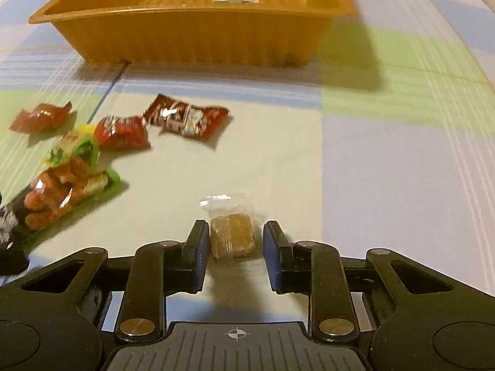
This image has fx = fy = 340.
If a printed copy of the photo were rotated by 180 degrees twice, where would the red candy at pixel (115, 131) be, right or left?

left

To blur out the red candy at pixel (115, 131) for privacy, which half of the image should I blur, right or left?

left

